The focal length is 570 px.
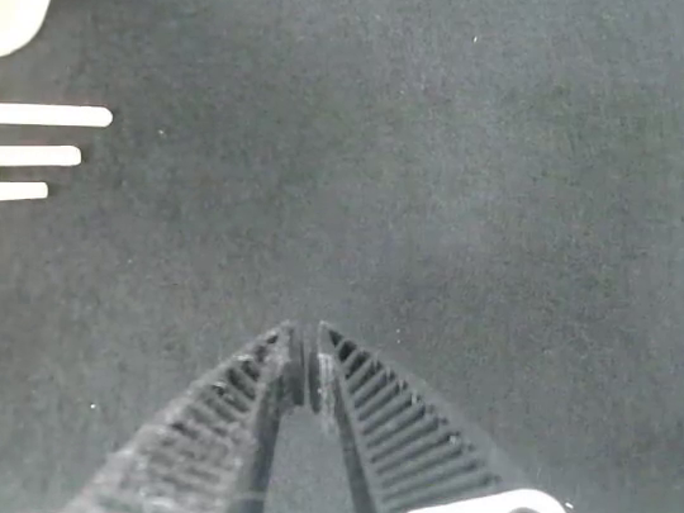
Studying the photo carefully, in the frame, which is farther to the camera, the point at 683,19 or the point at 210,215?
the point at 683,19

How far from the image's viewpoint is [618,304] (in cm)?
20.1

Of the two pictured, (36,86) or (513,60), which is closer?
(36,86)

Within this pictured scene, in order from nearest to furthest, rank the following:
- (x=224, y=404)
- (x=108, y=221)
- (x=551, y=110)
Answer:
(x=224, y=404) < (x=108, y=221) < (x=551, y=110)

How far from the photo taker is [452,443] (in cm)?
9.3

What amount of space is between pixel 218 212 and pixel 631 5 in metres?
0.17

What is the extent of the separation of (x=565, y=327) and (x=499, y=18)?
11.3 centimetres

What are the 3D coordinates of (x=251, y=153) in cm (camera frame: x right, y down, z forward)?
(-3.0, -3.4, 19.0)

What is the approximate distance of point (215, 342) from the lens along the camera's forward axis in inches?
7.09

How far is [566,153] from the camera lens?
0.676ft

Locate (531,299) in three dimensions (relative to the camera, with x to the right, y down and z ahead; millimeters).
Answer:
(65, 15, 197)

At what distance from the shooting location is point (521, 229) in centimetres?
20.0

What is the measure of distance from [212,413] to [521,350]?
0.12m

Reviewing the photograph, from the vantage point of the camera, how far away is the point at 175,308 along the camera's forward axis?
180 millimetres

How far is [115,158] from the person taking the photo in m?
0.18

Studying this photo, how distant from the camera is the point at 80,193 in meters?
0.18

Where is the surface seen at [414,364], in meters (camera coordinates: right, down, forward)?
(0.024, 0.035, 0.188)

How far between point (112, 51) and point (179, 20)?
24 mm

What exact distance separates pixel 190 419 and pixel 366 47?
0.485ft

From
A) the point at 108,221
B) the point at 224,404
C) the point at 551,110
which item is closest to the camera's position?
the point at 224,404

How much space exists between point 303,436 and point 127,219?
8.8 cm

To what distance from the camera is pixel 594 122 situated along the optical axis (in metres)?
0.21

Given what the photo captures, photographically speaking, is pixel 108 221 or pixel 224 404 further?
pixel 108 221
